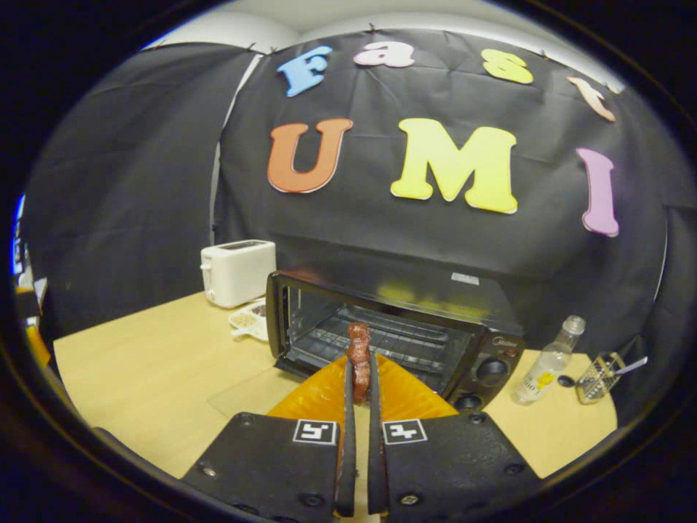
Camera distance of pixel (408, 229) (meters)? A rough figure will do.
0.61 m
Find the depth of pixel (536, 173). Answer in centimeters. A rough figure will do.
43 cm
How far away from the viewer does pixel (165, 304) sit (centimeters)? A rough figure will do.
57 cm
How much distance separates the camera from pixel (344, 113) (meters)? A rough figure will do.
0.61 m
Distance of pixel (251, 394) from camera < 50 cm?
yep
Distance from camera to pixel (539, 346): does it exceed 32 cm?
yep
